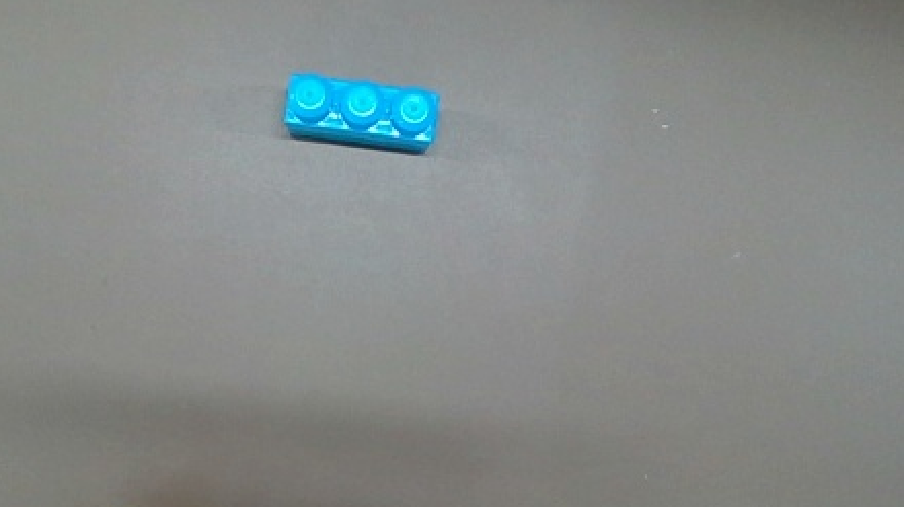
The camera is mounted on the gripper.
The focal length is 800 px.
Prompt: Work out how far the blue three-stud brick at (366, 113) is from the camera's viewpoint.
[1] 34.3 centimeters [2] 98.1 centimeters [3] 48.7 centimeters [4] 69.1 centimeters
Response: [3]

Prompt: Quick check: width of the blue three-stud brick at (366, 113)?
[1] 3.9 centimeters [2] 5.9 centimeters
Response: [1]

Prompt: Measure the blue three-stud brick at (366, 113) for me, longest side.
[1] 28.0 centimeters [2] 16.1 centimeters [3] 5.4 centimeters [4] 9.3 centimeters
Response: [4]

